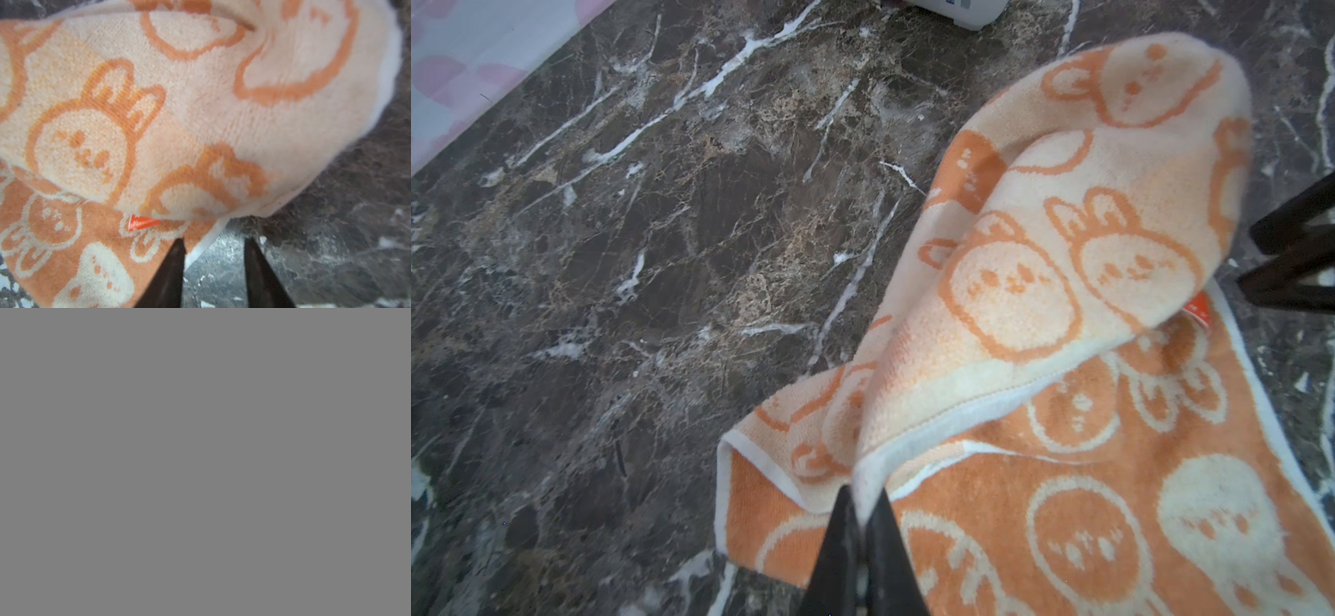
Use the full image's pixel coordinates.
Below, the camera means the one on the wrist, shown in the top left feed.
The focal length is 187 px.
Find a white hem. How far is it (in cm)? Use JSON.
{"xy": [207, 239], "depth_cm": 12.1}
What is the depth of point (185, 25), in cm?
9.7
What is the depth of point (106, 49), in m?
0.093
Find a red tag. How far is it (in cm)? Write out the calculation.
Location: (141, 222)
Edge pixels: (128, 222), (153, 226)
Apparent size = sqrt((153 - 128)**2 + (226 - 222)**2) = 25 px
Real size ~ 1.6 cm
Depth = focal length * real size / apparent size = 187 * 1.6 / 25 = 12.0 cm
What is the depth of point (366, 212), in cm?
10.4
